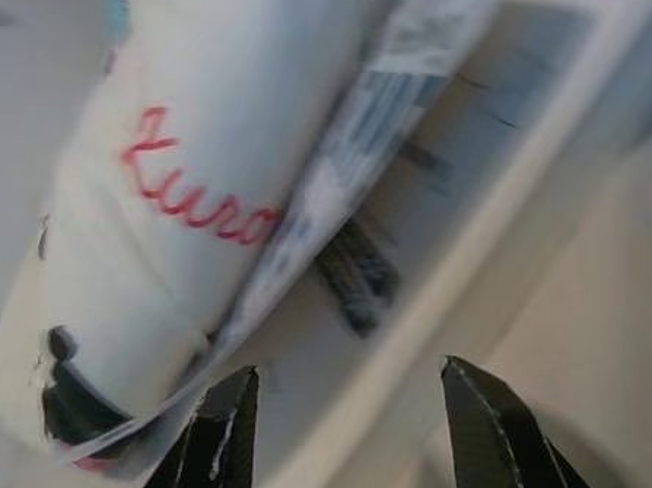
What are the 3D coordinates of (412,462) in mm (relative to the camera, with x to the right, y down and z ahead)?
(20, 52, 139)

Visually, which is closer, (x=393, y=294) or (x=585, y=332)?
(x=585, y=332)

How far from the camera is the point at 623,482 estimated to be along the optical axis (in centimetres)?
10.3

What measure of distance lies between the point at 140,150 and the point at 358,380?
0.18 meters

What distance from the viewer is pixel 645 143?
13.4 cm

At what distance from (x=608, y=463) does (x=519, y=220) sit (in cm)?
5.5

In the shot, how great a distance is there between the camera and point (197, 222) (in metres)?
0.27

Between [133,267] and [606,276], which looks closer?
[606,276]

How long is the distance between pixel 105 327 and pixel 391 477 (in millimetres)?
186

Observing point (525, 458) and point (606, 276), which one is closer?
point (525, 458)

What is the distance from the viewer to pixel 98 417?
29.2 centimetres

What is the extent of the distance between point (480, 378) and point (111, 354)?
22.7 cm

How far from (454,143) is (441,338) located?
0.166 ft

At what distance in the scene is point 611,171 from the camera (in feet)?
0.44

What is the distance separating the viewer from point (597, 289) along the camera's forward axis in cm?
12.4

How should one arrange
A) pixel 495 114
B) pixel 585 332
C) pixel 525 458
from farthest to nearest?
pixel 495 114, pixel 585 332, pixel 525 458

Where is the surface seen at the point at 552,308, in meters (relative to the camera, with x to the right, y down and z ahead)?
(0.048, 0.014, 0.128)

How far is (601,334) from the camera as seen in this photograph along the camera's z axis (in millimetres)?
119

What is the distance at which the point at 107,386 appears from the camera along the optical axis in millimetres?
287

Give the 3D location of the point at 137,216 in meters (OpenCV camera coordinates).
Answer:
(-0.087, -0.013, 0.276)

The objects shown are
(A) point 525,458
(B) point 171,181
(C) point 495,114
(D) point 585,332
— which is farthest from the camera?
(B) point 171,181

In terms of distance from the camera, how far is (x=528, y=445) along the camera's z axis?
0.08 m

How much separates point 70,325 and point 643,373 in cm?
25.5
